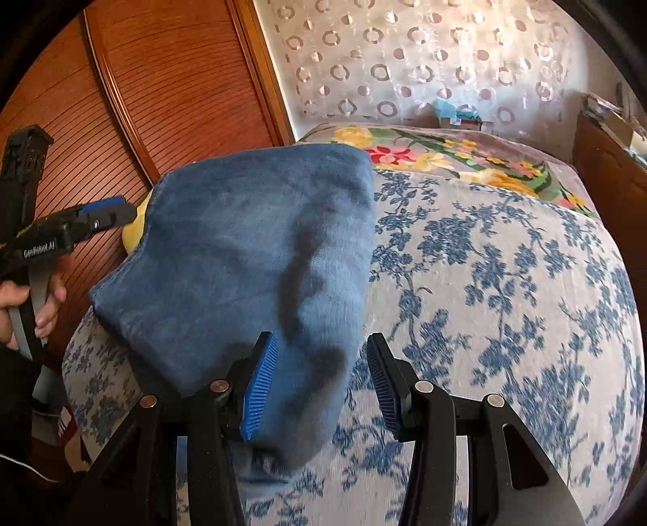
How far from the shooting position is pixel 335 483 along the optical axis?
0.362 ft

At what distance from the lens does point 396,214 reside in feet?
0.805

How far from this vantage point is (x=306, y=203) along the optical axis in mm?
209

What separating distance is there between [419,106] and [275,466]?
2039 mm

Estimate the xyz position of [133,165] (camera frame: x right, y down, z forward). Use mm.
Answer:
(-608, -358, 578)

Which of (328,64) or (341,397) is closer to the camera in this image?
(341,397)

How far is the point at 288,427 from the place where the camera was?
0.118m

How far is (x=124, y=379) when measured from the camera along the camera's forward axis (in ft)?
0.608

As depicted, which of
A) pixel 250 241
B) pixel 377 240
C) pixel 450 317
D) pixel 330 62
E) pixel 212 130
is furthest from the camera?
pixel 330 62

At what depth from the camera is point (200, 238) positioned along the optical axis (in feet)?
0.662

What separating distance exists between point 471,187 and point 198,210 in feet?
0.998

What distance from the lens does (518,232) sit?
19.4 cm

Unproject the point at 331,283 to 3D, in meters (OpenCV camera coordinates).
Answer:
(0.006, 0.004, 0.164)

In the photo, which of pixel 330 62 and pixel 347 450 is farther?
pixel 330 62

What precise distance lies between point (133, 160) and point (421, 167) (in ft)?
3.272

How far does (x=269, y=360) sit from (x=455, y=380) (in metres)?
0.116

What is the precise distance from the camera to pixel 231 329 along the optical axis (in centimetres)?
15.7

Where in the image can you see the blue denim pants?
[251,251]
